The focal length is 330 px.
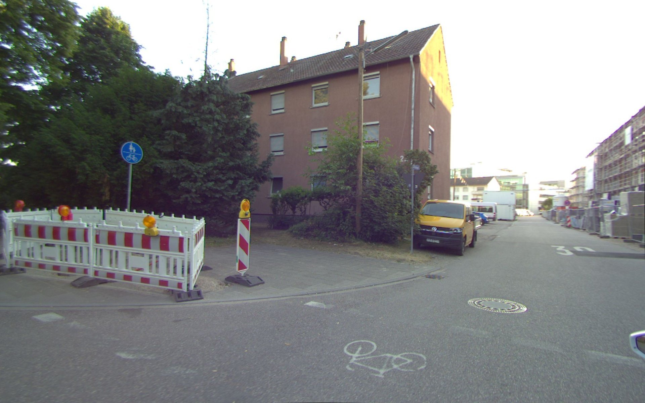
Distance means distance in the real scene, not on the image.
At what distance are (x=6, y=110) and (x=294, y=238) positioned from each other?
1596 centimetres

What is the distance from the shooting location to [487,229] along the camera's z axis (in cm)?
2982

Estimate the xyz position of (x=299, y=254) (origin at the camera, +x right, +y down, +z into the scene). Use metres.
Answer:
(-0.84, 1.56, 10.69)

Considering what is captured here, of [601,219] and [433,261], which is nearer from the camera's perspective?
[433,261]

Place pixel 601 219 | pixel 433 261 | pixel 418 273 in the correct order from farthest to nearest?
pixel 601 219
pixel 433 261
pixel 418 273

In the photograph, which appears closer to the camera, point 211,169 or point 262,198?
point 211,169

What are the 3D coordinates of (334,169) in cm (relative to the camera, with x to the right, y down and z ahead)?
(38, -138, 1365)

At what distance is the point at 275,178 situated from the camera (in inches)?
948

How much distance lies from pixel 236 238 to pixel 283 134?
16356mm

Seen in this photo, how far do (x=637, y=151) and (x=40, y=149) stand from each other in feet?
181

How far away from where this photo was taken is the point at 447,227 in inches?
462

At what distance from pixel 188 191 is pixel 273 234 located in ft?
15.0

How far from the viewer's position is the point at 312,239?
43.9 ft

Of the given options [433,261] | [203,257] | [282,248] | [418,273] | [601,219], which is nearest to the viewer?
[418,273]

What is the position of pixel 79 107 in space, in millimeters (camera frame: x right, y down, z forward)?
(-9028, -3418, 12186)

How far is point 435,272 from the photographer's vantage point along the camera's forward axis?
29.4ft

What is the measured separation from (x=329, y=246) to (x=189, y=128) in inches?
267

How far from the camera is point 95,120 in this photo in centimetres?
1205

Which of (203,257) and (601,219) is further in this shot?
(601,219)

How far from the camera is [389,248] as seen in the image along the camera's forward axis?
1235cm

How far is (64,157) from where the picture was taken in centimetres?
1082

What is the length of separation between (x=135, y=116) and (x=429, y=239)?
38.1 feet

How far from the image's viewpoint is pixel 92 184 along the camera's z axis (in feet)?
40.4
